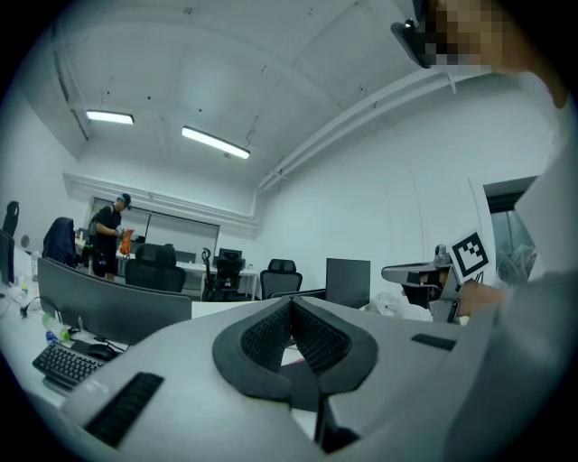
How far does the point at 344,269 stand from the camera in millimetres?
780

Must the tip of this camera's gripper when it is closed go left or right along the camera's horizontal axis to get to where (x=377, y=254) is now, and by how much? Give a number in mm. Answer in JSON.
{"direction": "right", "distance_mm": 870}

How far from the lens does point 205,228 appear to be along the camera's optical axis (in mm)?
3180

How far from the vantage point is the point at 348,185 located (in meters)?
1.664

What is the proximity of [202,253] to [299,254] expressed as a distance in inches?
60.39

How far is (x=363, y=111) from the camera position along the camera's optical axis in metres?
1.329

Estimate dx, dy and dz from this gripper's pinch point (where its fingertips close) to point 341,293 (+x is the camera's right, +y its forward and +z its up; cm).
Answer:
(30.2, 62.8, -32.9)

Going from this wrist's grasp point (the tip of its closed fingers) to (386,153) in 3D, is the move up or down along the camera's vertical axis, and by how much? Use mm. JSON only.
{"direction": "up", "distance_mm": 934}

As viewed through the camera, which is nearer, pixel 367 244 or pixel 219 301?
pixel 367 244

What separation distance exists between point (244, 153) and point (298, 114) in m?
1.128

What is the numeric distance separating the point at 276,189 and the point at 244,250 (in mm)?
1826

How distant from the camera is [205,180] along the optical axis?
2.949m

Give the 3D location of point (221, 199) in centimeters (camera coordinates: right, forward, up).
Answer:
(-170.1, 316.0, 75.2)

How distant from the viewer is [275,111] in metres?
1.811

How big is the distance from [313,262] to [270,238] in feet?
4.779

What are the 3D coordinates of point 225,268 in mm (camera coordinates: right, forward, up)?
(-1249, 2445, -754)

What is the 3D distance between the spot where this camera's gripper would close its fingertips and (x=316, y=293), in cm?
73.9

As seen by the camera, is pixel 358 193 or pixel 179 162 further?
pixel 179 162

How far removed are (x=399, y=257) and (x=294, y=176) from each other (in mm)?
2435

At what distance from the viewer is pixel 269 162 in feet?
9.967

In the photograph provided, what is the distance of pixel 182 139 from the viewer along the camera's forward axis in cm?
217.2

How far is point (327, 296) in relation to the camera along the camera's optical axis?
66.0 cm

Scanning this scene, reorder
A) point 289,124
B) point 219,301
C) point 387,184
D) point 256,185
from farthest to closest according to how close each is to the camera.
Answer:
point 256,185
point 289,124
point 219,301
point 387,184

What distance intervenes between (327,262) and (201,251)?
11.146ft

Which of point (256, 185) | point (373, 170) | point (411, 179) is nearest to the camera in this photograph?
point (411, 179)

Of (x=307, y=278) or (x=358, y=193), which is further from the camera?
(x=307, y=278)

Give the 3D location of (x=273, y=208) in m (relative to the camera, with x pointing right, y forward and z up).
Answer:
(-0.405, 3.301, 0.516)
